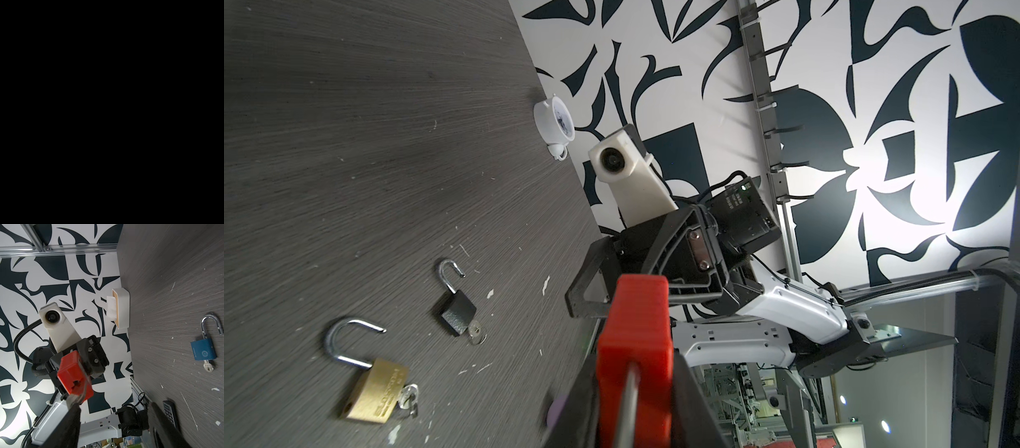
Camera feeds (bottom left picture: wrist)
How far the fingers are from the blue padlock @ [203, 350] (centimeters)?
=> Approx. 20.5 centimeters
